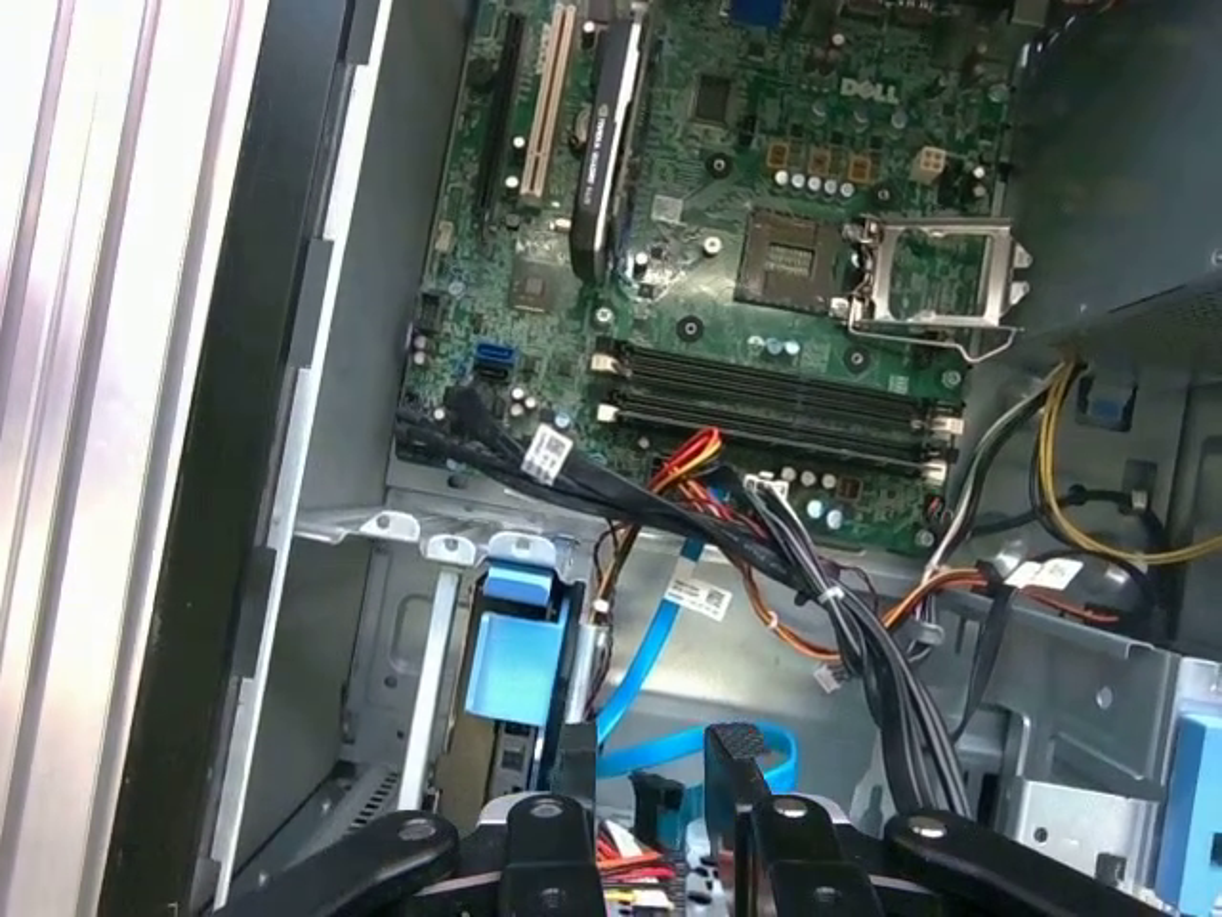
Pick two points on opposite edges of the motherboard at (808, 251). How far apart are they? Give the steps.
Physical size ≈ 24.6 cm
Endpoints: (444, 179), (1009, 292)
Size in pixels = √((1009 - 444)² + (292 - 179)²) = 576 px
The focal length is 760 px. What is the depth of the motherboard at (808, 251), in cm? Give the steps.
Distance from the camera = focal length × physical size / size in pixels = 760 × 24.6 / 576 = 32.5 cm
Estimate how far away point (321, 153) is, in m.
0.179
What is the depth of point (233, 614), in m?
0.178
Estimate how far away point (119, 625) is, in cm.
35.0
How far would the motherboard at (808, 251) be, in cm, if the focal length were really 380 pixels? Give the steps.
Distance from the camera = focal length × physical size / size in pixels = 380 × 24.6 / 576 = 16.2 cm
